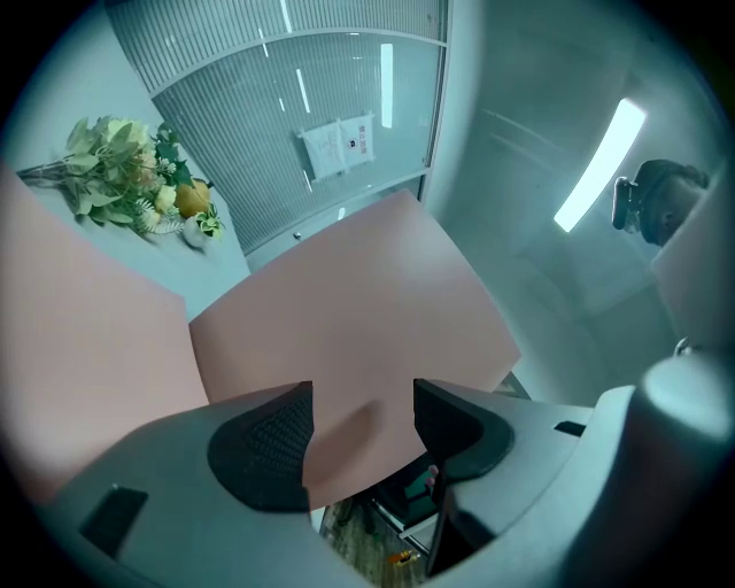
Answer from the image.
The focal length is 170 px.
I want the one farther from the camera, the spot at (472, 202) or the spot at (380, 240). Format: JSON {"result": "spot at (472, 202)"}
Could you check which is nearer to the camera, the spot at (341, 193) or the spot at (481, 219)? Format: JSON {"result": "spot at (341, 193)"}
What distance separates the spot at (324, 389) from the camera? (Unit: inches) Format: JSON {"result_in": 5.3}
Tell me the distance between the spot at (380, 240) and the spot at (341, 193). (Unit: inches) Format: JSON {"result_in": 50.6}
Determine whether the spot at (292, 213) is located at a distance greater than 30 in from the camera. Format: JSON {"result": true}
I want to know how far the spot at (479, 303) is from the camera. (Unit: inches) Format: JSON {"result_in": 6.3}
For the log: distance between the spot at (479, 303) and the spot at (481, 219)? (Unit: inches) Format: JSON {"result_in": 105.9}
